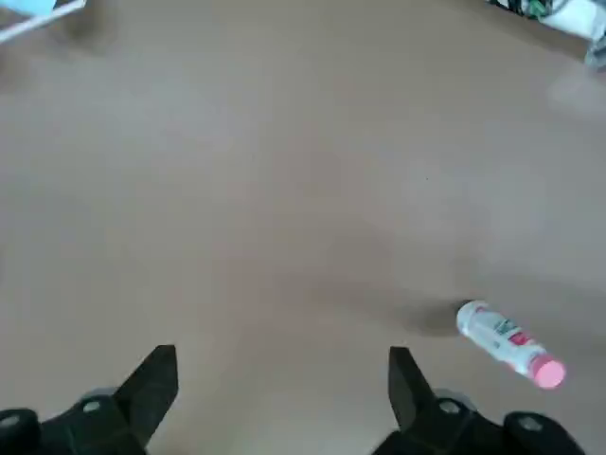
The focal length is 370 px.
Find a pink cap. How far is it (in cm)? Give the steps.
Pixel: (547, 372)
Edges: (535, 383), (557, 360)
Size in pixels = √((557 − 535)² + (383 − 360)²) = 32 px
True size ≈ 4.3 cm
Distance from the camera = focal length × true size ÷ size in pixels = 370 × 4.3 ÷ 32 = 49.7 cm
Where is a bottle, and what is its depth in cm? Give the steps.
Pixel: (487, 327)
Edges: (461, 308), (560, 382)
Size in pixels = √((560 − 461)² + (382 − 308)²) = 124 px
True size ≈ 19.4 cm
Distance from the camera = focal length × true size ÷ size in pixels = 370 × 19.4 ÷ 124 = 57.9 cm
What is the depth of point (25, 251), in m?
0.60
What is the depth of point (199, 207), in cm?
61.2
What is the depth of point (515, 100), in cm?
62.4
